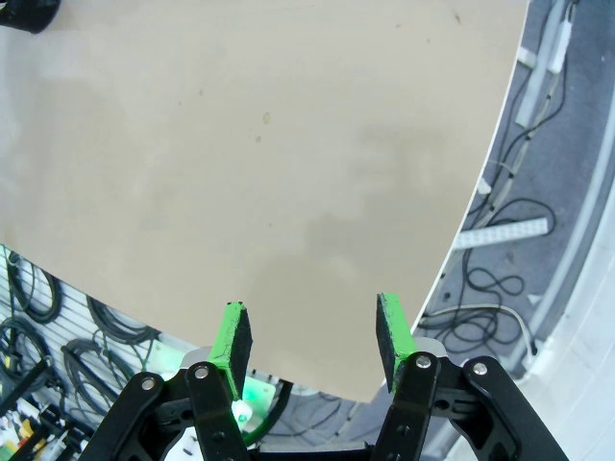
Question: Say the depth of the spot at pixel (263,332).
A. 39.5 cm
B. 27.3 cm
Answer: A

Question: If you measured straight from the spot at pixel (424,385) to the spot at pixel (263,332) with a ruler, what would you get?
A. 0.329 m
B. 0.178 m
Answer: A

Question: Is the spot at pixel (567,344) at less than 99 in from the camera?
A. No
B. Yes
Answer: B

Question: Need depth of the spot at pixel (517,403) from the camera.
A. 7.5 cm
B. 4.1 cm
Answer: A

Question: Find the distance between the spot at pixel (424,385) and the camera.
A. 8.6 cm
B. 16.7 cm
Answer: A

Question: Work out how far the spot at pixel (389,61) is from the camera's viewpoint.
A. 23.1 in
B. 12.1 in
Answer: B

